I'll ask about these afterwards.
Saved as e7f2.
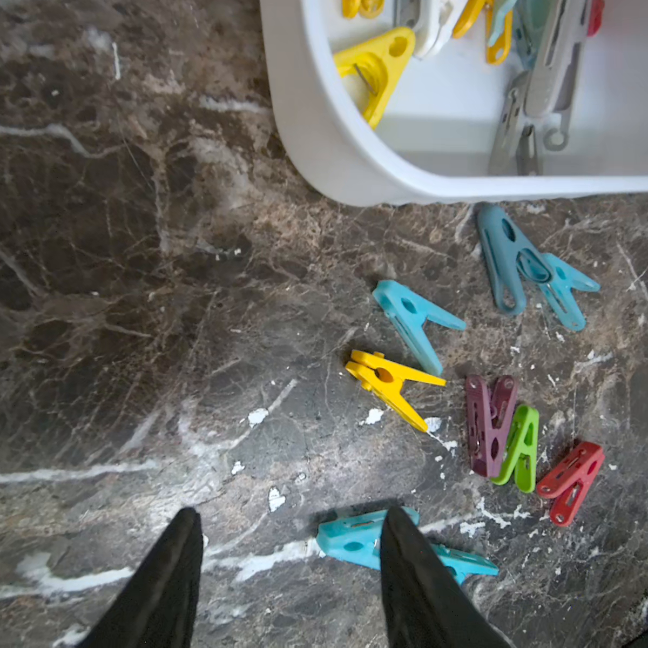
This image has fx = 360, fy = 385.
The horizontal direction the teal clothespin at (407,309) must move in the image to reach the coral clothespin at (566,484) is right.
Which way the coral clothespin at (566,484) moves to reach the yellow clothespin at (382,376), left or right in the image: left.
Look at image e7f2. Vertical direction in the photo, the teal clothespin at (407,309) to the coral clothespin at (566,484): down.
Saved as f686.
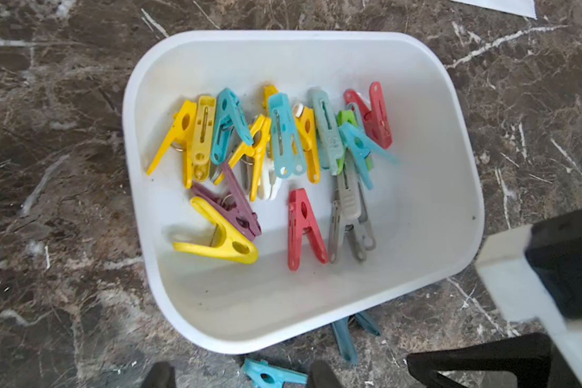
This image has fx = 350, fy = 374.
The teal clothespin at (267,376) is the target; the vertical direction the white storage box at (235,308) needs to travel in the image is down.
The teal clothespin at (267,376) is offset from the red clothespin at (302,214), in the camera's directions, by 2.9 centimetres to the left, 10.1 centimetres down and 2.6 centimetres back.
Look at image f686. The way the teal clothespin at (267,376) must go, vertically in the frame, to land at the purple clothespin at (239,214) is up.
